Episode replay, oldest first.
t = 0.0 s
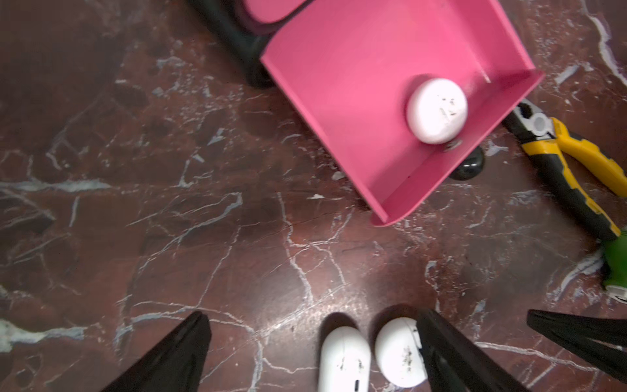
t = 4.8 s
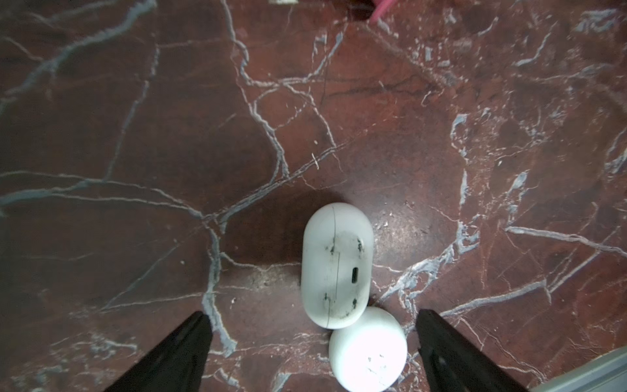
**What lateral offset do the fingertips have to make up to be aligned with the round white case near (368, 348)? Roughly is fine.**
From here, 3 centimeters right.

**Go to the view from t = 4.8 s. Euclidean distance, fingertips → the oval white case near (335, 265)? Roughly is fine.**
3 centimeters in a straight line.

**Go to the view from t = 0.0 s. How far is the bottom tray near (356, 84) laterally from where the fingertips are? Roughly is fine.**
Approximately 4 centimeters right.

